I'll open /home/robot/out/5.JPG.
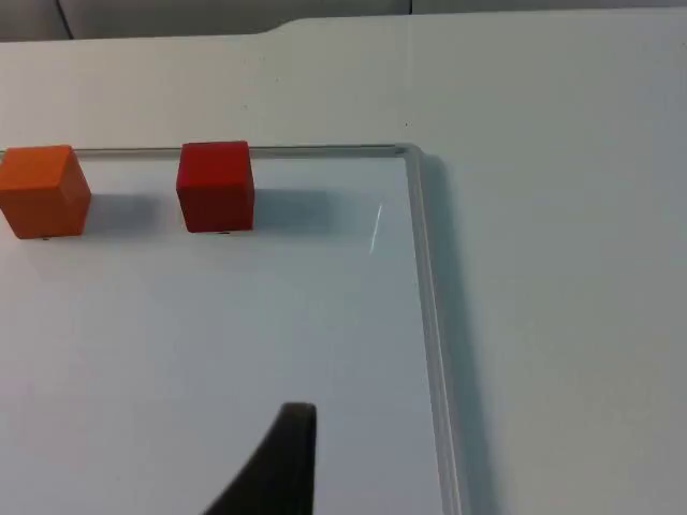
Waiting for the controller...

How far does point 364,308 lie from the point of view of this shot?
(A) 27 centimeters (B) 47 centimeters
B
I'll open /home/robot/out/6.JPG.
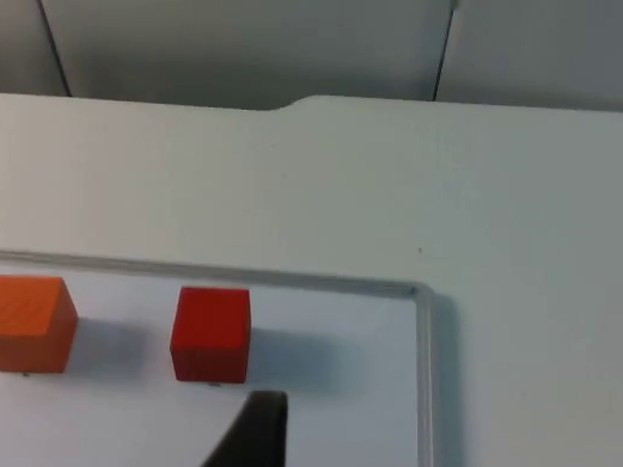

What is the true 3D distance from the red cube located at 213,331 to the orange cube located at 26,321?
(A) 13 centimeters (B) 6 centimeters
A
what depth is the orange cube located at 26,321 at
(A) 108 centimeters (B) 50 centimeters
B
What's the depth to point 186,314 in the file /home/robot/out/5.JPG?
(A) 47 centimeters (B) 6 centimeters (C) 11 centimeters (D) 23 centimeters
A
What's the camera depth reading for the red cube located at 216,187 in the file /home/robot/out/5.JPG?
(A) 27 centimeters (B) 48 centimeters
B
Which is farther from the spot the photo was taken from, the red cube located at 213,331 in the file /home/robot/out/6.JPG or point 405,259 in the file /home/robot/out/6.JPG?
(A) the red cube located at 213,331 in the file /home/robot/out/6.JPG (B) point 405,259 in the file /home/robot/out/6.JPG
B
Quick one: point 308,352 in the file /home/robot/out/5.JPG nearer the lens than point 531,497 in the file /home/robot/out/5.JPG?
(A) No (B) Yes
A
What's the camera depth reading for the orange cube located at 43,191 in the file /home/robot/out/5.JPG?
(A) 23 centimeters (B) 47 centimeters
B
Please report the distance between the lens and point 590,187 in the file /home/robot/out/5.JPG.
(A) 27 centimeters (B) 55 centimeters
B
